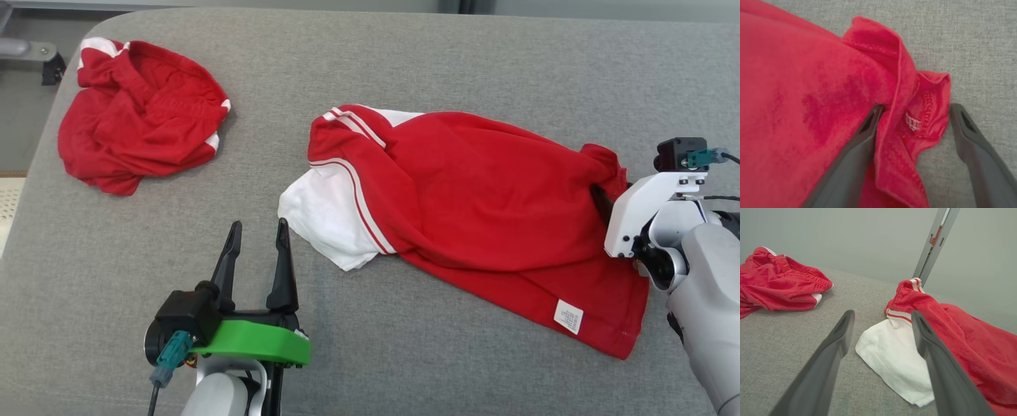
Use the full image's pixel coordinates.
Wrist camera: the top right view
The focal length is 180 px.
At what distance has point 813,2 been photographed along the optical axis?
0.443 ft

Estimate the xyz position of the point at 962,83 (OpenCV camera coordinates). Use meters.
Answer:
(0.047, -0.011, 0.094)

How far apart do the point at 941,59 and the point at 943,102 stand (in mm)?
28

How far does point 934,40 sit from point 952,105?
4.3 centimetres

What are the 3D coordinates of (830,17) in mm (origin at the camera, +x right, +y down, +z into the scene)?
(-33, -60, 128)

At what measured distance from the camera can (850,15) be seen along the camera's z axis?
0.124 meters

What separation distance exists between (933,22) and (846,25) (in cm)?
5.8

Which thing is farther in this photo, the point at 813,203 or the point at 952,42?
the point at 952,42

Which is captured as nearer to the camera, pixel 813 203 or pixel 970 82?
pixel 813 203

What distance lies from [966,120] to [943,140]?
1.7 cm

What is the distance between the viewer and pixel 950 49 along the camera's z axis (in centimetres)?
10.0

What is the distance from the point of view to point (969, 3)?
10.3 cm

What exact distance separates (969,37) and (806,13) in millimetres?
115

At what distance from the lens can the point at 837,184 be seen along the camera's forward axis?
6.8 centimetres

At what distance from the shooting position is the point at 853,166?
2.94 inches

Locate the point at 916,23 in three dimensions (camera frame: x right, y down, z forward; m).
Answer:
(0.024, -0.051, 0.110)

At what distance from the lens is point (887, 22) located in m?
0.115

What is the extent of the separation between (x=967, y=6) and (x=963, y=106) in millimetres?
66

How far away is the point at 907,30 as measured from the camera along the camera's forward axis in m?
0.110

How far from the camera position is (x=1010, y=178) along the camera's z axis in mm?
57

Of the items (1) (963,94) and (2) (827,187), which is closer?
(2) (827,187)
